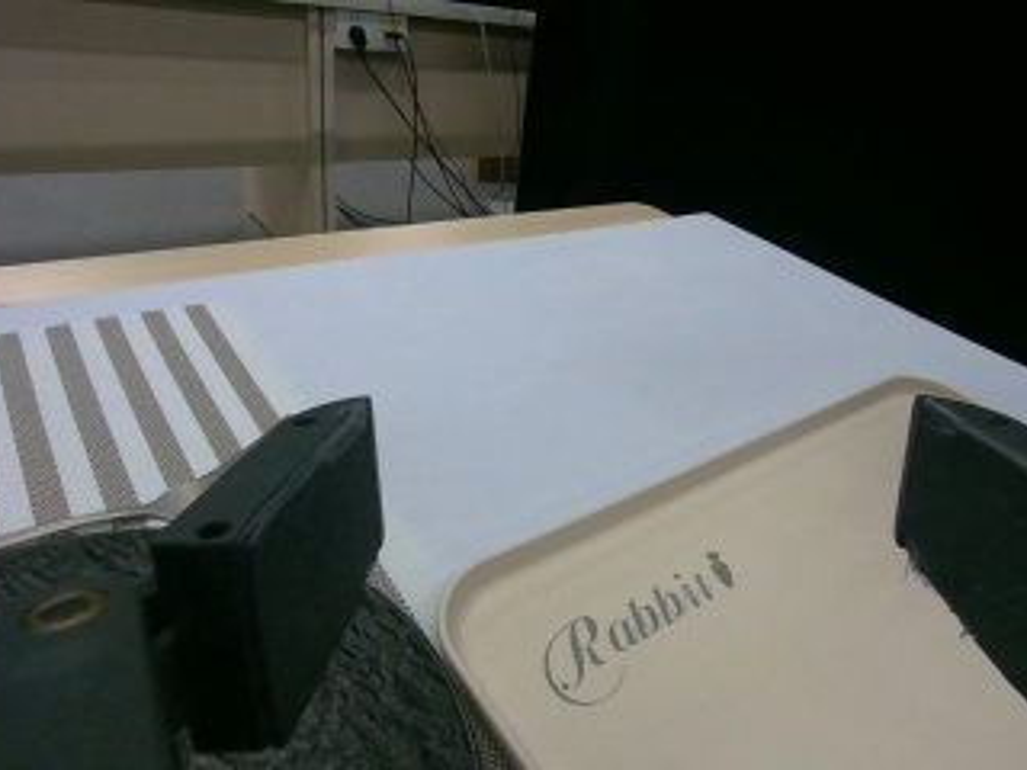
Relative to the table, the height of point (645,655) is 0.000 m.
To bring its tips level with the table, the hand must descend 0.152 m.
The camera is 0.213 m above the table.
